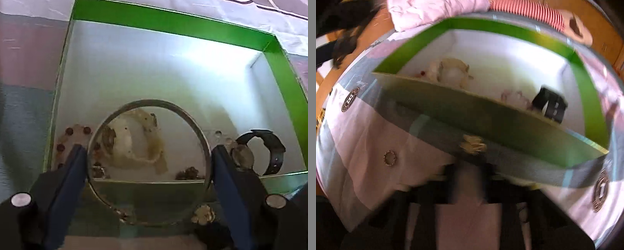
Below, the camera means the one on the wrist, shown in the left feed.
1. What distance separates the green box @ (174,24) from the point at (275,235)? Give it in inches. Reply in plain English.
A string stretched from the green box @ (174,24) to the point at (275,235) would measure 11.2 inches.
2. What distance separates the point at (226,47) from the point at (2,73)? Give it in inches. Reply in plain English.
A string stretched from the point at (226,47) to the point at (2,73) would measure 11.6 inches.
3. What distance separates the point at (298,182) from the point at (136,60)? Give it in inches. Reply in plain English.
A string stretched from the point at (298,182) to the point at (136,60) would measure 9.6 inches.
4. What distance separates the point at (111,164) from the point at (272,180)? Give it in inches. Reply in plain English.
A string stretched from the point at (111,164) to the point at (272,180) would measure 5.9 inches.
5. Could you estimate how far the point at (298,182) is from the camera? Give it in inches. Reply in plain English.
The estimated depth of the point at (298,182) from the camera is 9.6 inches.
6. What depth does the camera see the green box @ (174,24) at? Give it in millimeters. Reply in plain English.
Measured from the camera, the green box @ (174,24) is 308 millimeters away.
